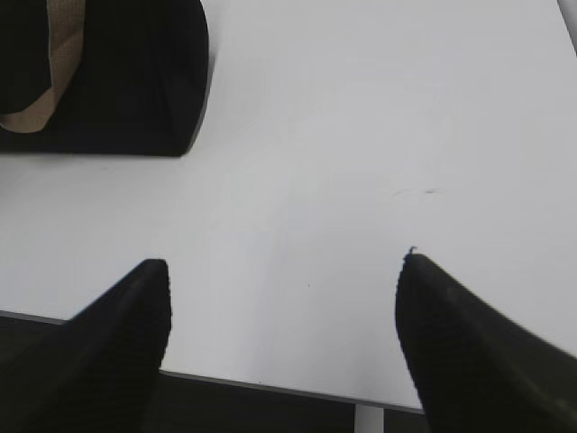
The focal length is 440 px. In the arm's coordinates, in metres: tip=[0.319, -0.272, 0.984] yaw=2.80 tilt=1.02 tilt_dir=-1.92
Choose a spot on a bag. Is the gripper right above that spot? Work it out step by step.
Bag: pixel (136, 82)
Where the gripper would land: (277, 414)
Gap right in the image ≈ -0.113 m
Gap up in the image ≈ 0.236 m
Image right, in the arm's axes = (cos(yaw), sin(yaw)) = (cos(2.80), sin(2.80)) = (-0.942, 0.335)
Image up, in the arm's axes = (-sin(yaw), cos(yaw)) = (-0.335, -0.942)
Move = gap right × image right + gap up × image up = -0.113 × (-0.942, 0.335) + 0.236 × (-0.335, -0.942) = (0.027, -0.260) m
New position = tip + move = (0.319, -0.272) + (0.027, -0.260) = (0.346, -0.532) m
Length of the move = √(0.027² + (-0.260)²) = 0.261 m
Lined up (within 0.02 m)? 0.261 ≥ 0.02, so no
